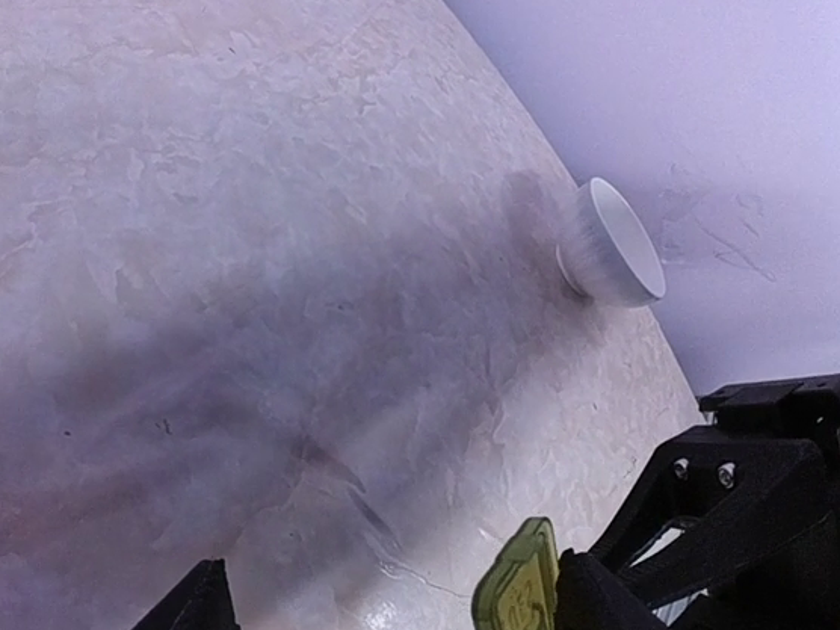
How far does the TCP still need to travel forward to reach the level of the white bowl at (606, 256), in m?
0.309 metres

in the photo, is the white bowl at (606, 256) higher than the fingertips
yes

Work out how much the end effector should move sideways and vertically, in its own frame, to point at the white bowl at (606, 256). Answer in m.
right: 0.170 metres, down: 0.039 metres

